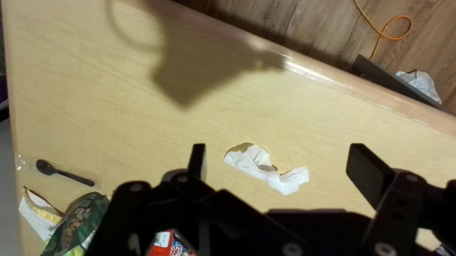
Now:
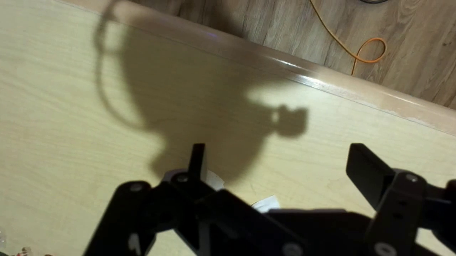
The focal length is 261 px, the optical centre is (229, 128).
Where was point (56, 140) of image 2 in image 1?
[145, 117]
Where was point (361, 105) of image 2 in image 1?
[379, 107]
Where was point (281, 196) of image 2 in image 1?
[310, 167]
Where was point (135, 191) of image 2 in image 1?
on the gripper
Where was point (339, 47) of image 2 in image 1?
[365, 23]
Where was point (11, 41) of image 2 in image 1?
[117, 43]
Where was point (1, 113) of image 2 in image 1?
[105, 95]
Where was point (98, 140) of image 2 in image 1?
[177, 119]
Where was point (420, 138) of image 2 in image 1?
[420, 134]
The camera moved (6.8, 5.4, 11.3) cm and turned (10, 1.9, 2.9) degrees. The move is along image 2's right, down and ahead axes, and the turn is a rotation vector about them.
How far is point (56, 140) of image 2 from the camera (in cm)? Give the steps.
Same point in image 1: (145, 117)
Lens distortion: small
Corrected for the turn = (145, 117) rotated by (-10, -1.9, -2.9) degrees = (135, 167)
Parallax in x = 135 − 56 = 79 px
Pixels from centre = 135 − 229 = -94 px
Depth = (focal length × move right − pixels from centre × move ahead) ÷ parallax = (261 × 6.8 − (-94) × 11.3) ÷ 79 = (1774.8 − (-1062.2)) ÷ 79 = 2837 ÷ 79 = 35.9 cm
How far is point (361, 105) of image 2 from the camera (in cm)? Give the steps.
Same point in image 1: (379, 107)
Lens distortion: small
Corrected for the turn = (379, 107) rotated by (-10, -1.9, -2.9) degrees = (367, 145)
Parallax in y = 145 − 105 = 40 px
Pixels from centre = 145 − 128 = 17 px
Depth = (focal length × move down − pixels from centre × move ahead) ÷ parallax = (261 × 5.4 − 17 × 11.3) ÷ 40 = (1409.4 − 192.1) ÷ 40 = 1217.3 ÷ 40 = 30.4 cm
